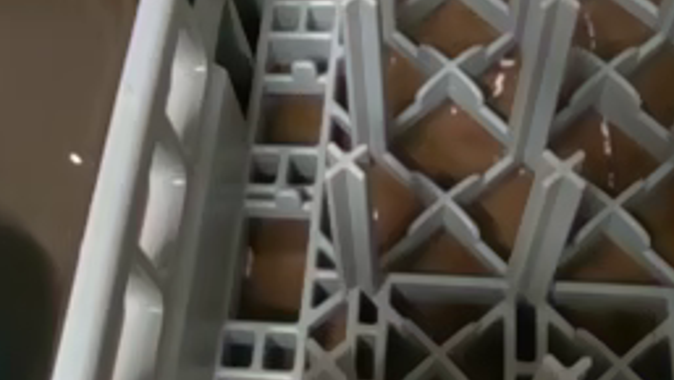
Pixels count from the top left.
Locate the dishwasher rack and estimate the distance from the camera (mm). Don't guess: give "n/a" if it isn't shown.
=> (x=515, y=331), 269 millimeters
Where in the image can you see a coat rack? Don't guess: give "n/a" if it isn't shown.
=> n/a
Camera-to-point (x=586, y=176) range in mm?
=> 305 millimeters
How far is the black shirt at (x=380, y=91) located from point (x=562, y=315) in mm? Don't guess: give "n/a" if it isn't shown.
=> n/a
